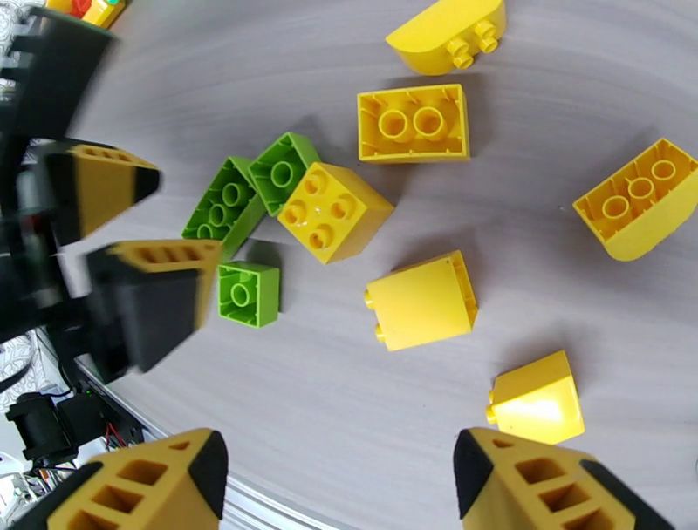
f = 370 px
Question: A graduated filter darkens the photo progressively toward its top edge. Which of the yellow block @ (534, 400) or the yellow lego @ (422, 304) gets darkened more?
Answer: the yellow lego

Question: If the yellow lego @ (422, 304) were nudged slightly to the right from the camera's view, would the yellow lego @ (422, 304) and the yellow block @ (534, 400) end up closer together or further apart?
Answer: closer together

